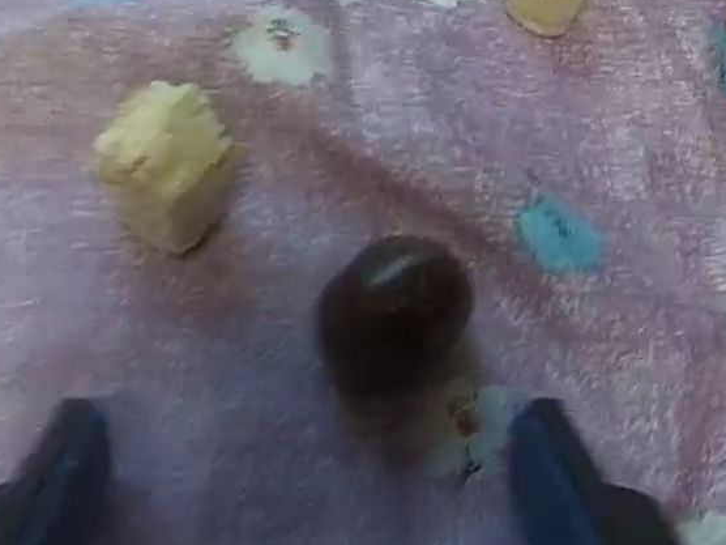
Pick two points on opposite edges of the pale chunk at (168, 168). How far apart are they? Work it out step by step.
True size ≈ 2.8 cm
Endpoints: (131, 92), (204, 240)
Apparent size = √((204 - 131)² + (240 - 92)²) = 165 px
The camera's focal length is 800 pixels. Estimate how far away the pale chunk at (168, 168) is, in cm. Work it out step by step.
Depth = focal length × true size / apparent size = 800 × 2.8 / 165 = 13.6 cm
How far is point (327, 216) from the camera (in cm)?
14.9
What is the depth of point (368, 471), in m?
0.13
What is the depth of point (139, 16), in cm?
15.1
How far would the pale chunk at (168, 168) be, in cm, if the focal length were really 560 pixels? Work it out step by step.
Depth = focal length × true size / apparent size = 560 × 2.8 / 165 = 9.5 cm
